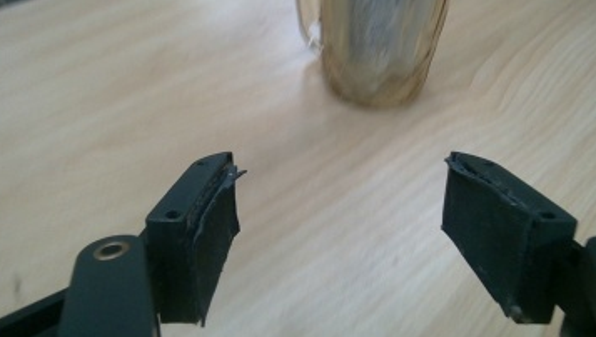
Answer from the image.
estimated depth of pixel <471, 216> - 90 millimeters.
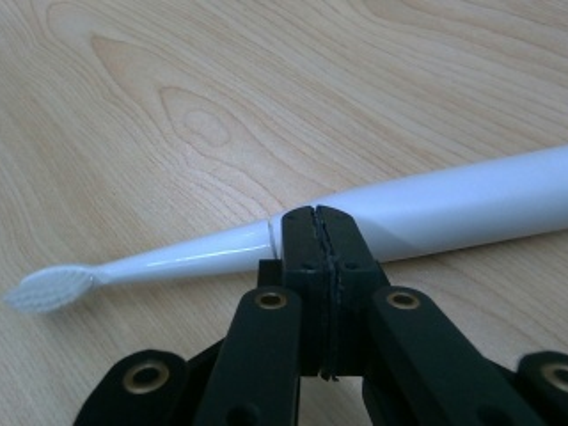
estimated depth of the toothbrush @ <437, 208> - 115 millimeters.
